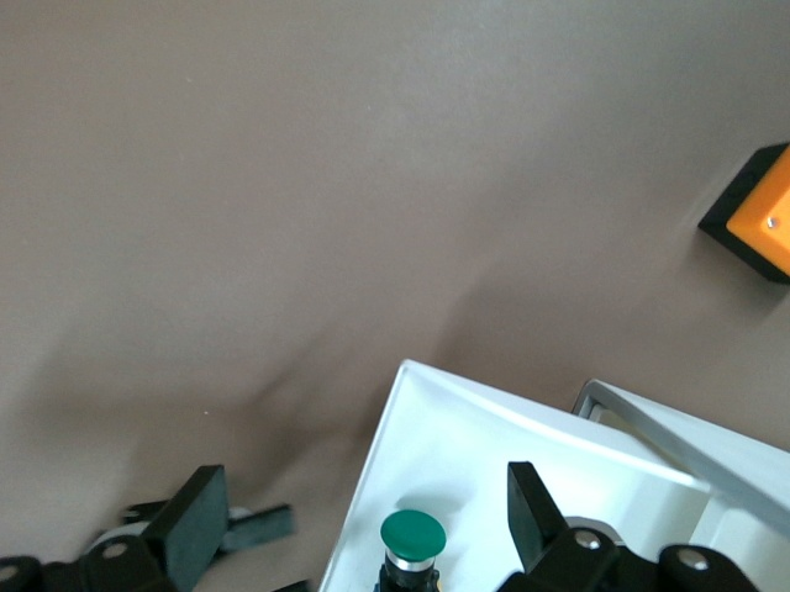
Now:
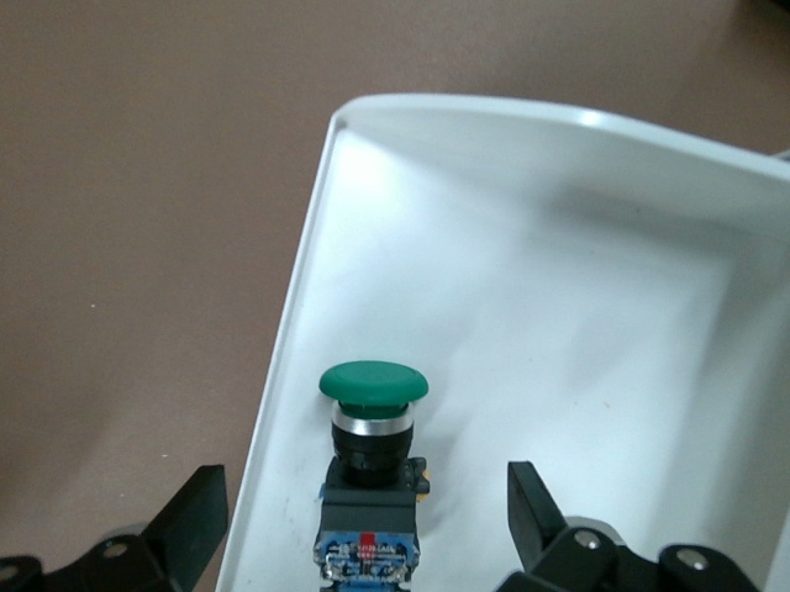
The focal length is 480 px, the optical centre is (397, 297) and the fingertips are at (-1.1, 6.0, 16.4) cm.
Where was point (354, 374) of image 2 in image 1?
[402, 528]
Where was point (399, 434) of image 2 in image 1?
[426, 570]
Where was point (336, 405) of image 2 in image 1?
[388, 549]
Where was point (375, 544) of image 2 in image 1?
out of view
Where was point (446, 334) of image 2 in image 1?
[458, 498]
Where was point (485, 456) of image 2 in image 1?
[476, 570]
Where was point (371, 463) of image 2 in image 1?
[408, 584]
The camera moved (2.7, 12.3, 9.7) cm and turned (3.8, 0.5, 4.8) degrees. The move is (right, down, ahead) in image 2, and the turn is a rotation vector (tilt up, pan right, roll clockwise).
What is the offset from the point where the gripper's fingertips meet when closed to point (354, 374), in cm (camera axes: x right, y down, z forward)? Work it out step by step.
In image 1: (402, 528)
Lens distortion: small
With the camera's turn undone = (402, 528) rotated by (-3.8, -0.5, -4.8) degrees = (419, 567)
Parallax in y = 567 − 374 = 193 px
Pixels from centre = 567 − 297 = 270 px
Depth = (focal length × move down − pixels from centre × move ahead) ÷ parallax = (480 × 12.3 − 270 × 9.7) ÷ 193 = (5904 − 2619) ÷ 193 = 3285 ÷ 193 = 17.0 cm
Right of the camera = (x − centre x) × depth ÷ focal length = (354 − 397) × 17.0 ÷ 480 = -1.5 cm
Down from the camera = (y − centre y) × depth ÷ focal length = (374 − 297) × 17.0 ÷ 480 = 2.7 cm
From the fingertips = (right, down, depth) − fingertips = (-1.5, 2.7, 17.0) − (-1.1, 6.0, 16.4) = (-0.4, -3.3, 0.6) cm
Would the fingertips close on that exact spot? no
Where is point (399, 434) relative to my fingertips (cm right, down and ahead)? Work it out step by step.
In image 1: (426, 570)
Lens distortion: small
With the camera's turn undone = (426, 570) rotated by (-3.8, -0.5, -4.8) degrees = (448, 610)
Parallax in y = 610 − 434 = 176 px
Pixels from centre = 610 − 297 = 313 px
Depth = (focal length × move down − pixels from centre × move ahead) ÷ parallax = (480 × 12.3 − 313 × 9.7) ÷ 176 = (5904 − 3036.1) ÷ 176 = 2867.9 ÷ 176 = 16.3 cm
Right of the camera = (x − centre x) × depth ÷ focal length = (399 − 397) × 16.3 ÷ 480 = 0.1 cm
Down from the camera = (y − centre y) × depth ÷ focal length = (434 − 297) × 16.3 ÷ 480 = 4.7 cm
From the fingertips = (right, down, depth) − fingertips = (0.1, 4.7, 16.3) − (-1.1, 6.0, 16.4) = (1.2, -1.3, -0.1) cm
Would the fingertips close on that exact spot? maybe
